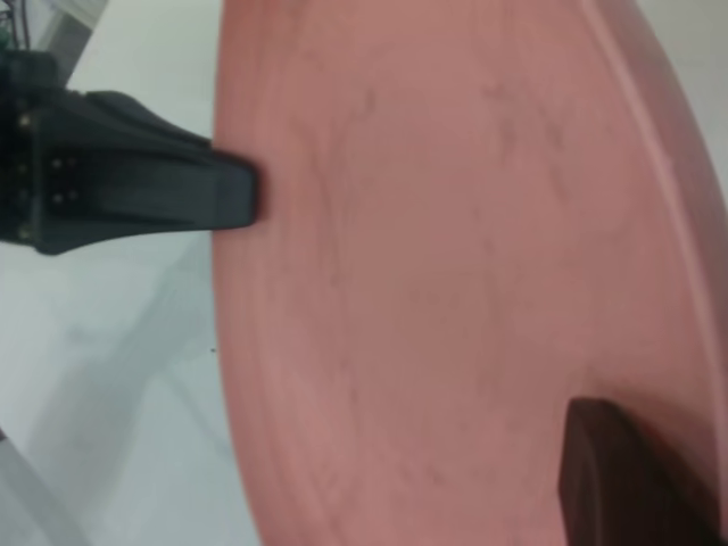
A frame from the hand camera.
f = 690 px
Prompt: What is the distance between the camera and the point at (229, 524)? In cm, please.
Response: roughly 42.3 cm

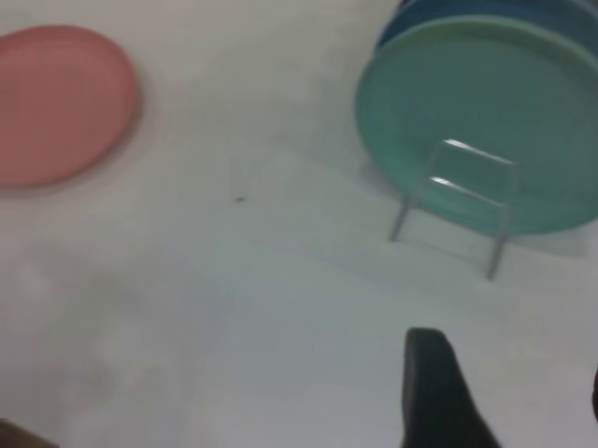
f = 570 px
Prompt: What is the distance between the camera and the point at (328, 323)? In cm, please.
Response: roughly 45.6 cm

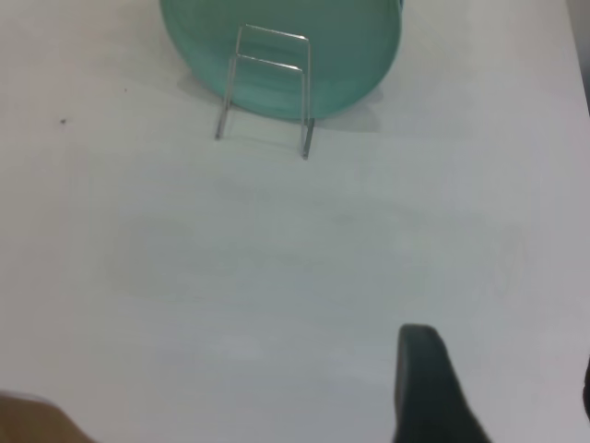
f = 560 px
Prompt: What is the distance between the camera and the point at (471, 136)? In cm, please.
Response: roughly 56.2 cm

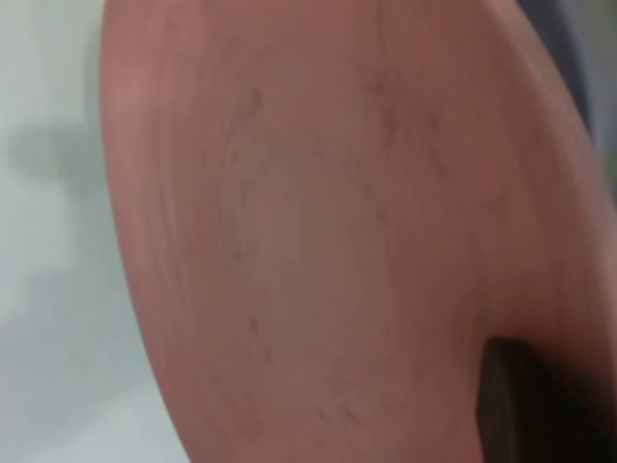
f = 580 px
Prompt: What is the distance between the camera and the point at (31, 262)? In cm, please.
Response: roughly 32.8 cm

